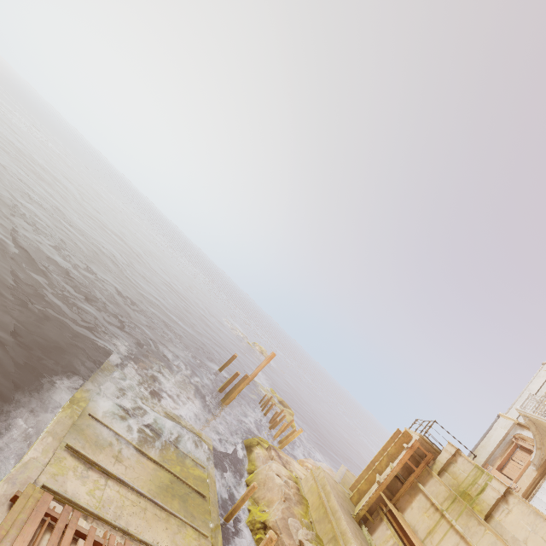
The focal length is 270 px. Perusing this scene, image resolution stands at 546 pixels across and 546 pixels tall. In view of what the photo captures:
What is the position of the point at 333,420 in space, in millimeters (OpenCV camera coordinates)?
(14940, 36555, 67812)

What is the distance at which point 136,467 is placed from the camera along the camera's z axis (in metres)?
9.51

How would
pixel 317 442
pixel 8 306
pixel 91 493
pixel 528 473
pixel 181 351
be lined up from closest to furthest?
pixel 91 493
pixel 8 306
pixel 528 473
pixel 181 351
pixel 317 442

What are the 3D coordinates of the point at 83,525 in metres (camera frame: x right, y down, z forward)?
(-4.63, 6.17, 6.66)

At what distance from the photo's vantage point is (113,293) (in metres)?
23.5

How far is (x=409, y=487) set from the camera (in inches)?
504

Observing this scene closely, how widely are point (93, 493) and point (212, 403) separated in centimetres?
1401

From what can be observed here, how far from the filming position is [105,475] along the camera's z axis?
8.32 m

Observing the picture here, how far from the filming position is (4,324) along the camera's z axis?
11414mm

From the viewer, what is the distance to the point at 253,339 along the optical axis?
73.4 meters

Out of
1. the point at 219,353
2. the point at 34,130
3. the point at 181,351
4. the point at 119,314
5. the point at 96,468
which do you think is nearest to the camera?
the point at 96,468

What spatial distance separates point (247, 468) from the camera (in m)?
15.5

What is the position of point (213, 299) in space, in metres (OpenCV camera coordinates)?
(-16.82, 7.38, 77.44)

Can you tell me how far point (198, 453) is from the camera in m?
13.1

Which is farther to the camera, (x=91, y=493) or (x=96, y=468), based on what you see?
(x=96, y=468)

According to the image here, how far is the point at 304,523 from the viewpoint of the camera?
12.2 metres

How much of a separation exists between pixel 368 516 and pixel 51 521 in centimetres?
1290

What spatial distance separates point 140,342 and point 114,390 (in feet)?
26.6

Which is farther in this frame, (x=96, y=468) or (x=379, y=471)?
(x=379, y=471)

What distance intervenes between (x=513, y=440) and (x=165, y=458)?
62.4ft

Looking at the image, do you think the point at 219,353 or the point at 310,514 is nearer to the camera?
the point at 310,514

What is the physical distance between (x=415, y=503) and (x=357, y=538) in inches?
120

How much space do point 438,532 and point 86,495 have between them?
499 inches
